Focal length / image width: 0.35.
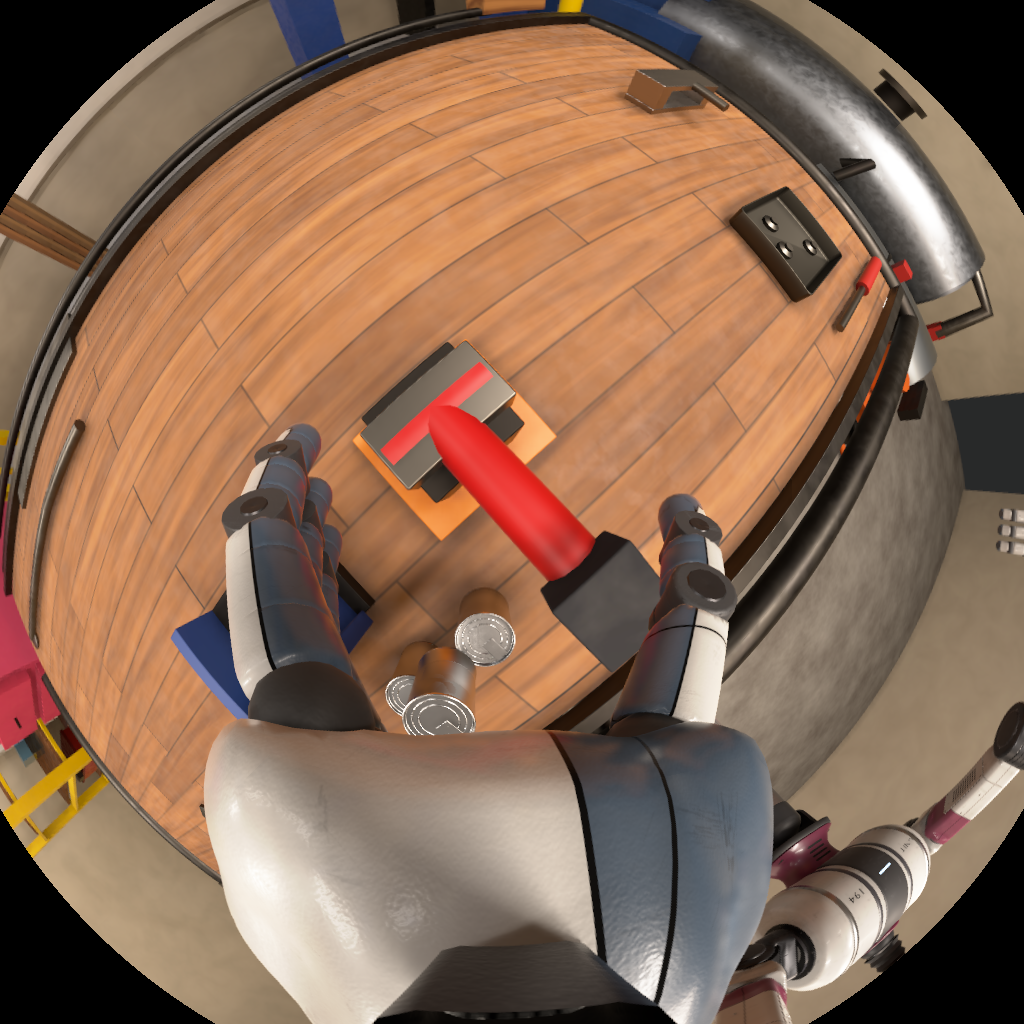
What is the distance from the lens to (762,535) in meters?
0.429

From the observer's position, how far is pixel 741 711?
1.557 meters

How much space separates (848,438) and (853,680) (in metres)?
2.677

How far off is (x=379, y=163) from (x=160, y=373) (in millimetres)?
509

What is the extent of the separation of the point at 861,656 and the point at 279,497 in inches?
135.07

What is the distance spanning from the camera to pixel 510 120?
36.7 cm

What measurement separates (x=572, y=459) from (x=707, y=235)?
485mm

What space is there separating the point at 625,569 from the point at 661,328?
0.396 metres

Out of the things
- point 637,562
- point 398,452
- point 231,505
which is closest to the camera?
point 231,505

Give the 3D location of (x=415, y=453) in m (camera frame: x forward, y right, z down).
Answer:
(0.255, -0.071, -0.043)

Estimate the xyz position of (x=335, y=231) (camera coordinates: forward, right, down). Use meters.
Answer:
(0.370, -0.264, -0.419)

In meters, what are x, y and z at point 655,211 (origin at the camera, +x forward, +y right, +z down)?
(0.405, 0.236, -0.494)

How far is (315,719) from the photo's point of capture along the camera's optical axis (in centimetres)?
3.4

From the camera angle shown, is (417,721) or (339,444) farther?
(339,444)

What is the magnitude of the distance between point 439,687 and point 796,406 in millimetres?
657

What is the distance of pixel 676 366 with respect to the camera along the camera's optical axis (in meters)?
0.428

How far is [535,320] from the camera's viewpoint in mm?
408

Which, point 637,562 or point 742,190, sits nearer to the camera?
point 637,562

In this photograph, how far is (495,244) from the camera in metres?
0.394

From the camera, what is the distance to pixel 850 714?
1.741m

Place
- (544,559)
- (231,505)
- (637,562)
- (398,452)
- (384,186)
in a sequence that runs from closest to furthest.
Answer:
1. (231,505)
2. (637,562)
3. (544,559)
4. (398,452)
5. (384,186)

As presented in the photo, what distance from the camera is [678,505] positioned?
0.423 ft
